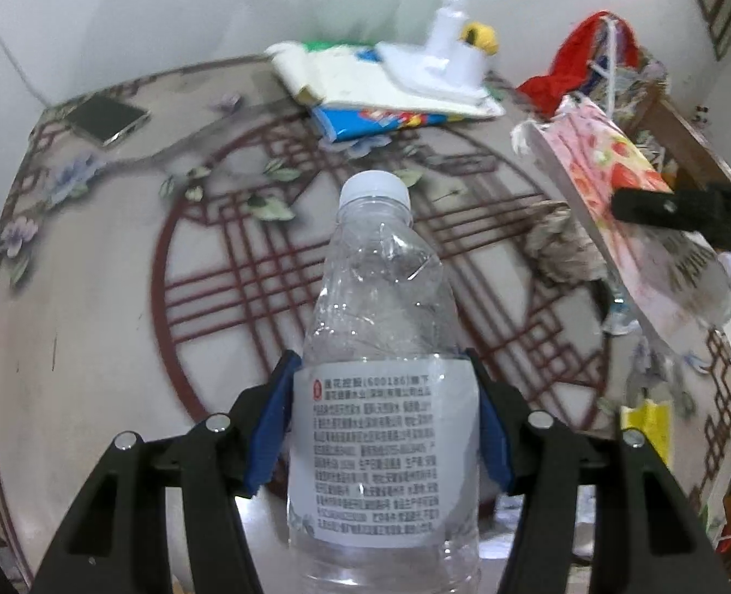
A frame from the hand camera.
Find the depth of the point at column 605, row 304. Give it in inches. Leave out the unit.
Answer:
11.3
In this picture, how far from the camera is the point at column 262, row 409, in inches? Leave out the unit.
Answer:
3.3
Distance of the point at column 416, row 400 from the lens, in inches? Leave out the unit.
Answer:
3.2
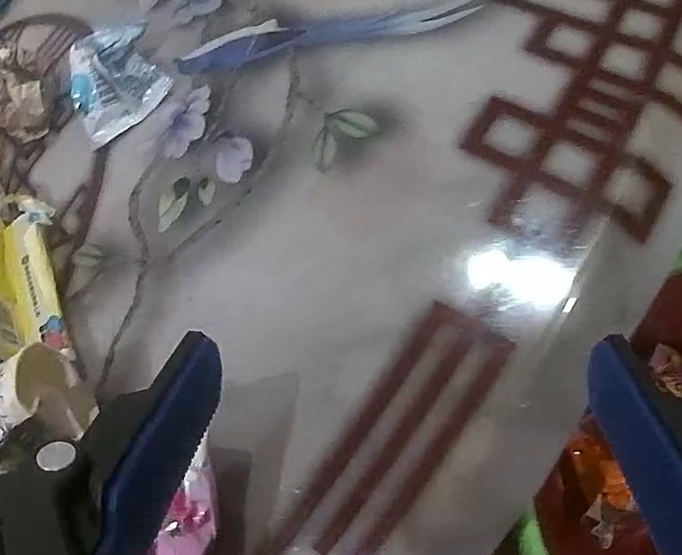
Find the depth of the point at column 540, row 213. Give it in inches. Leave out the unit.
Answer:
9.8
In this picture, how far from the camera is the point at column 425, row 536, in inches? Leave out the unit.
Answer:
8.6
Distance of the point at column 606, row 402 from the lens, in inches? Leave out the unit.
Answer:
4.0
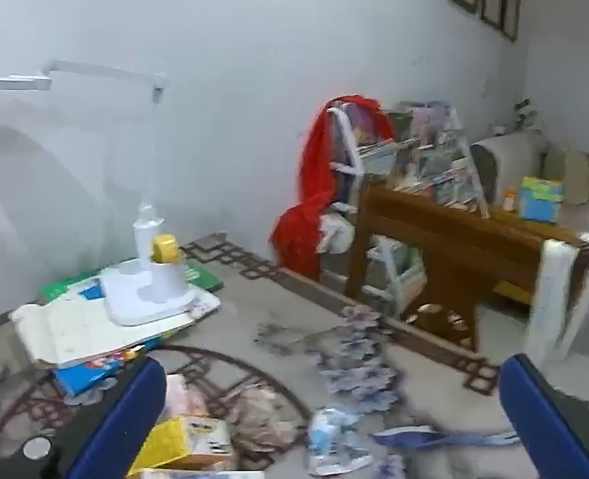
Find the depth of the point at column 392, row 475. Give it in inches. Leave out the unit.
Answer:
15.3
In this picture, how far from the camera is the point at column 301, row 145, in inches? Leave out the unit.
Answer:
44.6
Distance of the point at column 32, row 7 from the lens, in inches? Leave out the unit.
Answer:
19.5
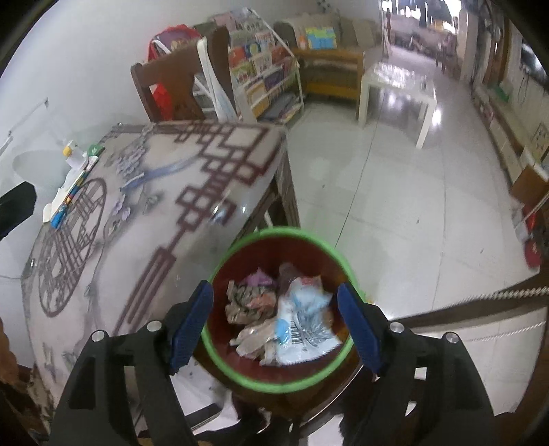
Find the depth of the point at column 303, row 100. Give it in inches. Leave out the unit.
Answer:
60.4
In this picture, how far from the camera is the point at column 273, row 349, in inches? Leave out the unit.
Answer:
11.7
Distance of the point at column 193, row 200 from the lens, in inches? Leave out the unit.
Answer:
12.0
